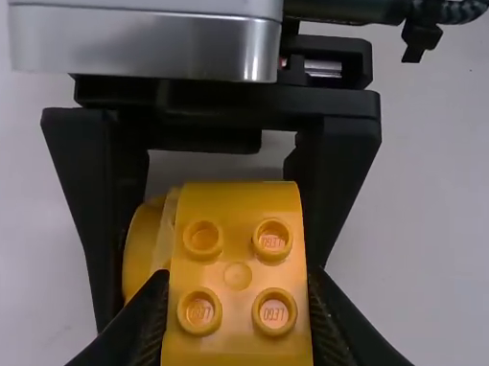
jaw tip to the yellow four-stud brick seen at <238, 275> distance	1.0 centimeters
